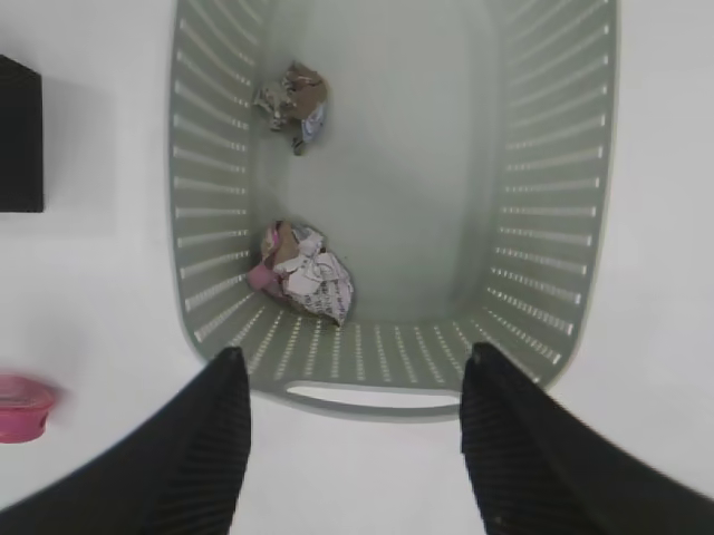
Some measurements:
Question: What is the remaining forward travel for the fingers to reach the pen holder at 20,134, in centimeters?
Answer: 16.3 centimeters more.

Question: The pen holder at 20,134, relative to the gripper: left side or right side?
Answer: Easy: left.

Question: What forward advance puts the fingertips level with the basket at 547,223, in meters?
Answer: Around 0.116 meters to go.

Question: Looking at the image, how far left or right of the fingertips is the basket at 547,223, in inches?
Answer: About 3.3 inches to the right, I think.

